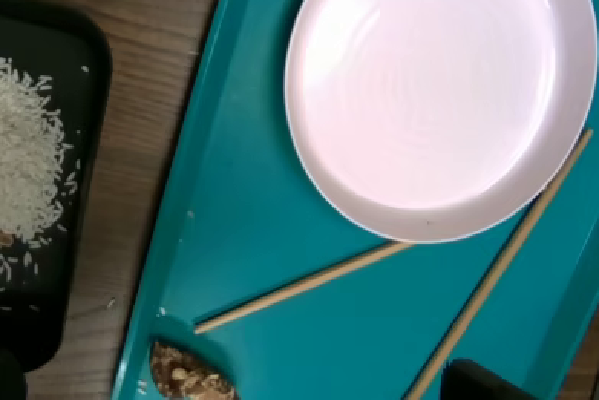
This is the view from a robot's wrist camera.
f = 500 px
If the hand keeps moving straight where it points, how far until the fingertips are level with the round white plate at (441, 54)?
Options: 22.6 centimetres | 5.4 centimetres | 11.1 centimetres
22.6 centimetres
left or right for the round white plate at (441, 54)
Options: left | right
right
